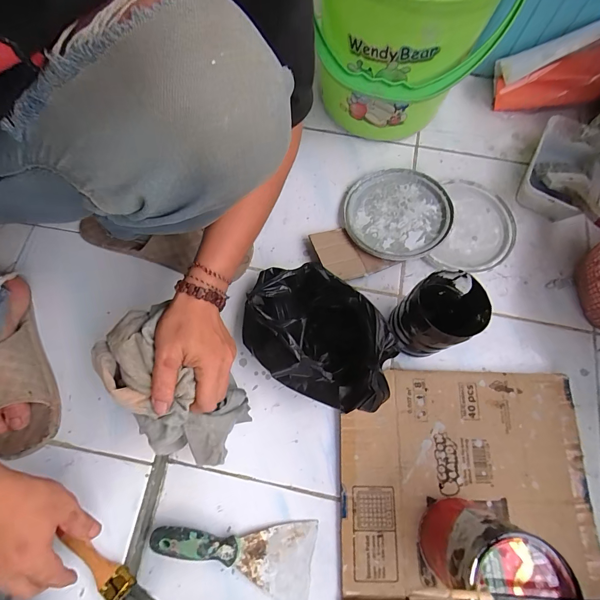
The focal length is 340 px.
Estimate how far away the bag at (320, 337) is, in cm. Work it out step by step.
Edges: (247, 293), (390, 394)
Physical size ≈ 22.9 cm
Apparent size = sqrt((390 - 247)^2 + (394 - 293)^2) = 175 px
Distance from the camera = focal length * physical size / apparent size = 340 * 22.9 / 175 = 44.5 cm
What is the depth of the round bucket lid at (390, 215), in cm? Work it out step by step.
Edges: (341, 215), (454, 215)
Physical size ≈ 18.8 cm
Apparent size = 454 - 341 = 113 px
Distance from the camera = focal length * physical size / apparent size = 340 * 18.8 / 113 = 56.6 cm
